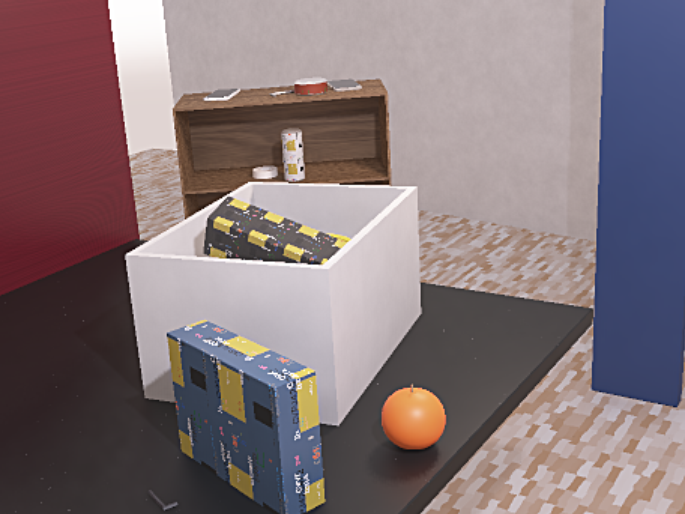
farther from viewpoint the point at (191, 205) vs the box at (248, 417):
The point at (191, 205)
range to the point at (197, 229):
1.43 metres
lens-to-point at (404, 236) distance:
1.47 metres
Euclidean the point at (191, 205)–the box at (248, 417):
1.58 metres
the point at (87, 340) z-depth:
1.56 metres
